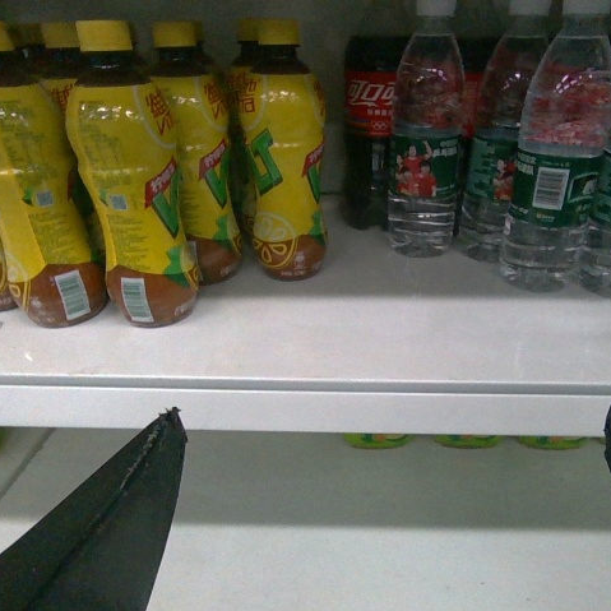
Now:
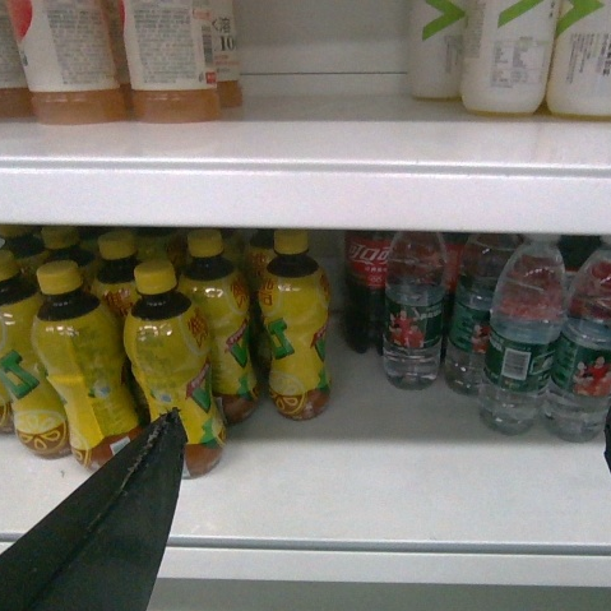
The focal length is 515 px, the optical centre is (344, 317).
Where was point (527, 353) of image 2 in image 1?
[565, 172]
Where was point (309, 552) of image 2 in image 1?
[298, 395]
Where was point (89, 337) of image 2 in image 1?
[21, 115]
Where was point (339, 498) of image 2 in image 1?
[337, 344]
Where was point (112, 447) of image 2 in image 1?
[58, 280]
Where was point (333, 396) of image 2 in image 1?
[329, 259]
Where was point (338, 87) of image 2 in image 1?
out of view
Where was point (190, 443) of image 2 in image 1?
[153, 273]
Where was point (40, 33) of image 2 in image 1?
out of view
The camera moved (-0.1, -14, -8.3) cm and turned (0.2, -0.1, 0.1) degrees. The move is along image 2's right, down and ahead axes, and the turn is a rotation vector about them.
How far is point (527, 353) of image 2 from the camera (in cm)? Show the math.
Same point in image 1: (565, 172)
Lens distortion: small
Corrected for the turn = (565, 172) rotated by (-0.2, 0.1, -0.1) degrees = (566, 173)
Parallax in y = 173 - 353 = -180 px
Pixels from centre = 173 - 317 = -144 px
Depth = (focal length * move down - pixels from centre * move ahead) / parallax = (515 * (-14) - (-144) * (-8.3)) / (-180) = (-7210 - 1195.2) / (-180) = -8405.2 / (-180) = 46.7 cm
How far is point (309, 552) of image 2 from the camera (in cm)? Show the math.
Same point in image 1: (298, 395)
Lens distortion: small
Corrected for the turn = (298, 395) rotated by (-0.2, 0.1, -0.1) degrees = (299, 397)
Parallax in y = 397 - 552 = -155 px
Pixels from centre = 397 - 317 = 80 px
Depth = (focal length * move down - pixels from centre * move ahead) / parallax = (515 * (-14) - 80 * (-8.3)) / (-155) = (-7210 - (-664)) / (-155) = -6546 / (-155) = 42.2 cm
